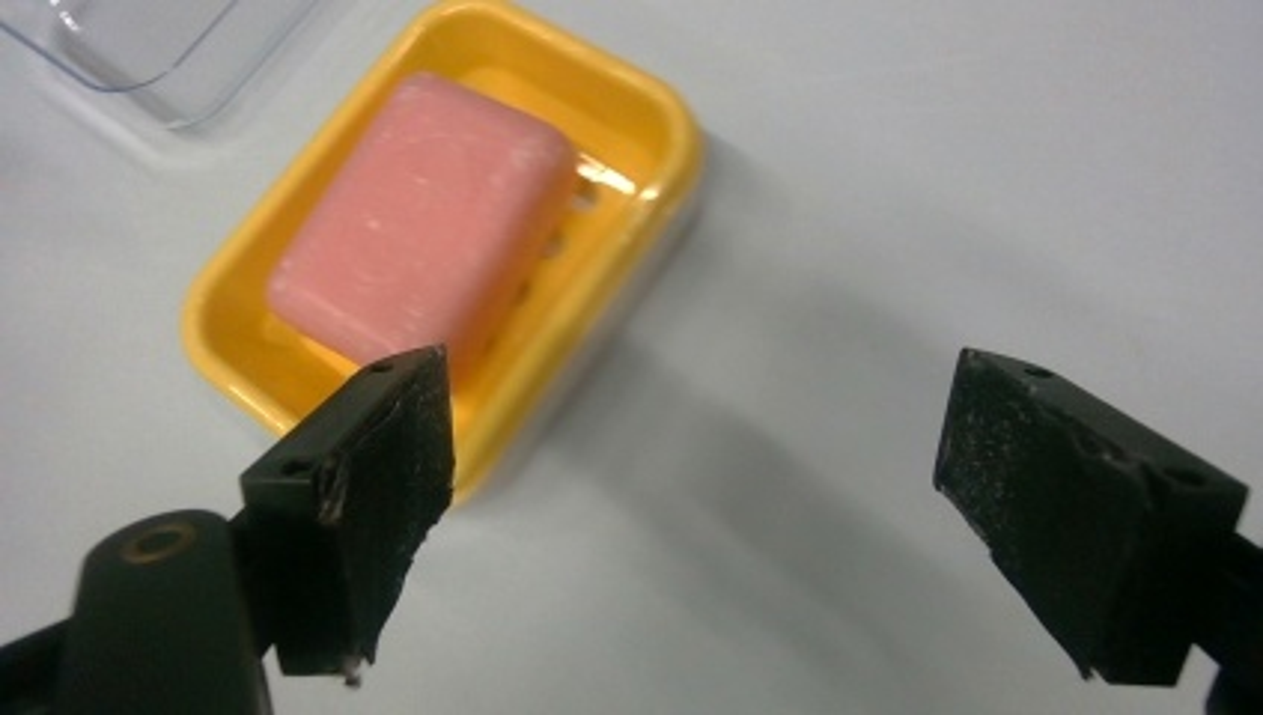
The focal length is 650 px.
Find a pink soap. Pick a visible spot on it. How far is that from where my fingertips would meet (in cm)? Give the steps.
Where the fingertips would meet: pixel (681, 394), depth: about 11.2 cm
Pink soap: pixel (418, 245), depth: about 15.8 cm
Ahead = object depth - fingertip depth = 15.8 - 11.2 = 4.6 cm
Right of the fingertips: about -6.0 cm
Down from the fingertips: about -3.4 cm
Total distance = sqrt(ahead^2 + right^2 + down^2) = sqrt(4.6^2 + (-6.0)^2 + (-3.4)^2) = 8.3 cm
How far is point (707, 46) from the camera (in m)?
0.21
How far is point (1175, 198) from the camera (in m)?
0.19
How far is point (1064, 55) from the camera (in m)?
0.20
